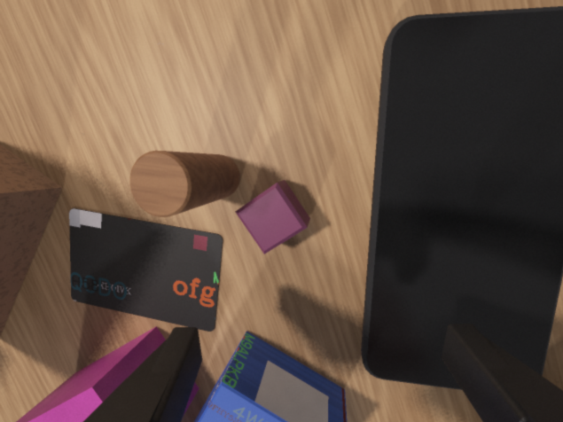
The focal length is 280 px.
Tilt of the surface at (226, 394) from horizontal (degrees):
1
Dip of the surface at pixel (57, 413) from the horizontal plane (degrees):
1
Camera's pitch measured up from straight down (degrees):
14
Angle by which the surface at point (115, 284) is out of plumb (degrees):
90
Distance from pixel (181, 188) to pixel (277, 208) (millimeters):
38
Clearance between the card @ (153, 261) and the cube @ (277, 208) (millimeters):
21
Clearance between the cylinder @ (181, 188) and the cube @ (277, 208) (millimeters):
9
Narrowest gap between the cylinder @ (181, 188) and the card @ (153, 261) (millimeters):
18
